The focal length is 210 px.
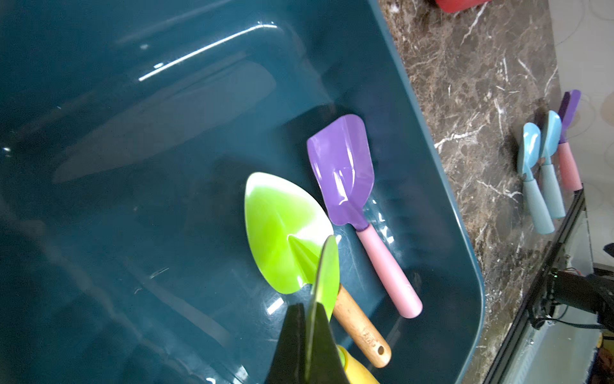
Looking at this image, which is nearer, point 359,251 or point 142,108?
point 142,108

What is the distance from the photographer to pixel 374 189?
0.733 feet

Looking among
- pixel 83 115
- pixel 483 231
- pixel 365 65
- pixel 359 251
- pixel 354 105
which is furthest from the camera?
pixel 483 231

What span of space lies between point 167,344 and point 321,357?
0.450 feet

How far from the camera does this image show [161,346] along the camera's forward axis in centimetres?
14.2

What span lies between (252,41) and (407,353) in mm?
310

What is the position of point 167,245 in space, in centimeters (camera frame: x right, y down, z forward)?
(-9.4, 3.5, 14.7)

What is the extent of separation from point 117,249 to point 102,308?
0.032m

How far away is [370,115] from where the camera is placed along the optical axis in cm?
18.3

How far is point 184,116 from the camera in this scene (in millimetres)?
148

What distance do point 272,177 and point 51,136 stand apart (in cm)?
12.5

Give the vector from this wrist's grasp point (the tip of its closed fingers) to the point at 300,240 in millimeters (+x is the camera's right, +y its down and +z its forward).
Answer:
(-3, -13, 81)

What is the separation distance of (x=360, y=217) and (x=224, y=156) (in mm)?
135

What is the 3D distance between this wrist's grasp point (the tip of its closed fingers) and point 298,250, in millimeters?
83

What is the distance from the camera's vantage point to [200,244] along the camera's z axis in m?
0.156

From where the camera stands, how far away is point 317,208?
0.580ft

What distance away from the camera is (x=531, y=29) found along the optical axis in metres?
0.408

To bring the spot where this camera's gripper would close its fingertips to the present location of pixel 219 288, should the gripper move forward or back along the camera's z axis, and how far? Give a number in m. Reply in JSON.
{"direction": "forward", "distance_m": 0.068}

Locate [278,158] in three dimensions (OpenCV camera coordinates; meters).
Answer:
(-0.022, -0.026, 0.180)

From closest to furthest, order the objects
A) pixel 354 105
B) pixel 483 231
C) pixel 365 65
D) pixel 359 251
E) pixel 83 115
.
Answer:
1. pixel 83 115
2. pixel 365 65
3. pixel 354 105
4. pixel 359 251
5. pixel 483 231

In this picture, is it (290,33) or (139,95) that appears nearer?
(139,95)

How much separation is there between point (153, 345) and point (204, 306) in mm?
34

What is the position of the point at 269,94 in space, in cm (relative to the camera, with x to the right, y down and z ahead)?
(-2.8, -7.4, 17.4)

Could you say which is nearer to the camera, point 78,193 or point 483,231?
point 78,193

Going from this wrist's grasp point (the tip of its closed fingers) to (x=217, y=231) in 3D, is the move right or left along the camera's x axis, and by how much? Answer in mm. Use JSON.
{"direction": "left", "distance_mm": 65}

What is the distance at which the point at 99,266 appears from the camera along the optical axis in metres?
0.131

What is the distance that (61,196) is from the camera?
0.400 feet
